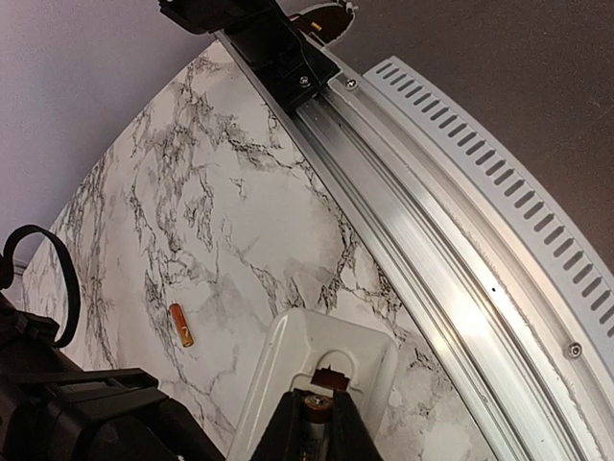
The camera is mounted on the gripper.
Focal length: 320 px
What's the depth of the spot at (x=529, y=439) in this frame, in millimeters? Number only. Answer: 142
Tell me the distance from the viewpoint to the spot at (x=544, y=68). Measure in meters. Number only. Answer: 0.200
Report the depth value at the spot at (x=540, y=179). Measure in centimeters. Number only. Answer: 18.5
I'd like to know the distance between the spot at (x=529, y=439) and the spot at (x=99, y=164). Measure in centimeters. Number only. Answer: 65.7
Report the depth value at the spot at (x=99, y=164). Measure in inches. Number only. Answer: 18.7
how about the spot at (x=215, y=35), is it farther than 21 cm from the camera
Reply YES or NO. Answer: YES
